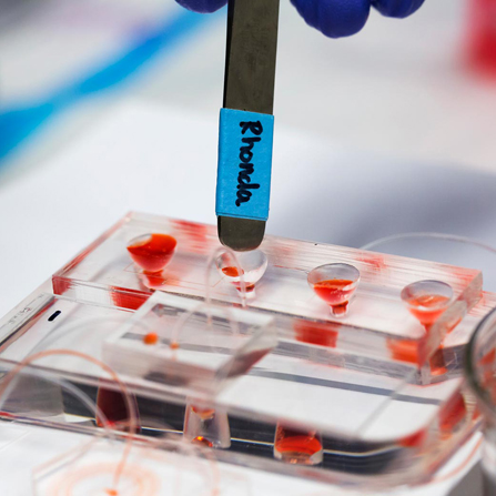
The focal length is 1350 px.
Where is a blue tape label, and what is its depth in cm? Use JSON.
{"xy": [244, 164], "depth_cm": 29.3}
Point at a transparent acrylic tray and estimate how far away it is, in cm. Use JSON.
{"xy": [244, 356], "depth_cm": 27.1}
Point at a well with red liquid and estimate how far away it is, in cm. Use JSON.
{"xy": [428, 307], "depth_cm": 27.8}
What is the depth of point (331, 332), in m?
0.278
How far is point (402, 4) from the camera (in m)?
0.330
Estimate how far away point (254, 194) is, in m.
0.294
